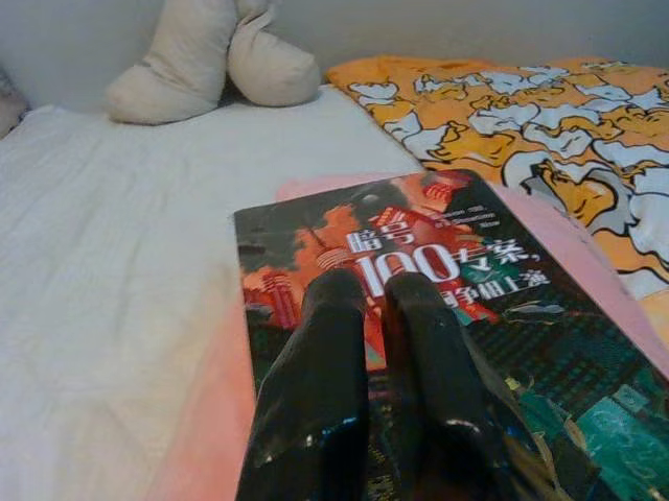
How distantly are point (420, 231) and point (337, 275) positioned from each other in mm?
115

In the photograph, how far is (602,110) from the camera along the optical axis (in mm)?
780

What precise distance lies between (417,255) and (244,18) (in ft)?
2.799

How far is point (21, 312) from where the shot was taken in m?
0.384

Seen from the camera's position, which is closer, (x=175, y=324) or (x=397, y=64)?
(x=175, y=324)

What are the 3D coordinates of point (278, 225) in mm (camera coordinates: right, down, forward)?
(-29, -12, 211)

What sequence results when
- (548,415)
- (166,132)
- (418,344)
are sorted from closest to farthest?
1. (418,344)
2. (548,415)
3. (166,132)

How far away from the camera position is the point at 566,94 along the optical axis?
86.3 centimetres

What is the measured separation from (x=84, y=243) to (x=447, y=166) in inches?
18.63

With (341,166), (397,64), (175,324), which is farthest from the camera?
(397,64)

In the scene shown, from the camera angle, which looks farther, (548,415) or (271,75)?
(271,75)

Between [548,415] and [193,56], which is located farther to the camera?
[193,56]

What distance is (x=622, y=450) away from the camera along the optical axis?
0.423 ft

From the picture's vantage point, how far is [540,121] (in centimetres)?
73.3

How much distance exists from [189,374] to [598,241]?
0.395m

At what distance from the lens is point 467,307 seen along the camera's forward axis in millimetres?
173

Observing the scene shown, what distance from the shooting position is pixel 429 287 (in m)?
0.093

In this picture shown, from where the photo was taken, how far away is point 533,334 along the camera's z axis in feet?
0.530

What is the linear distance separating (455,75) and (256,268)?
38.67 inches

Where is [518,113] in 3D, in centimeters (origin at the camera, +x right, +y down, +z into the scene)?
(33.1, -25.1, 77.8)

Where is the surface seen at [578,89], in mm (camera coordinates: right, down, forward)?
(505, -339, 894)

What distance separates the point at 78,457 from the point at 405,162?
0.529 metres

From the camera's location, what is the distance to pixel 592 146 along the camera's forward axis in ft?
2.018
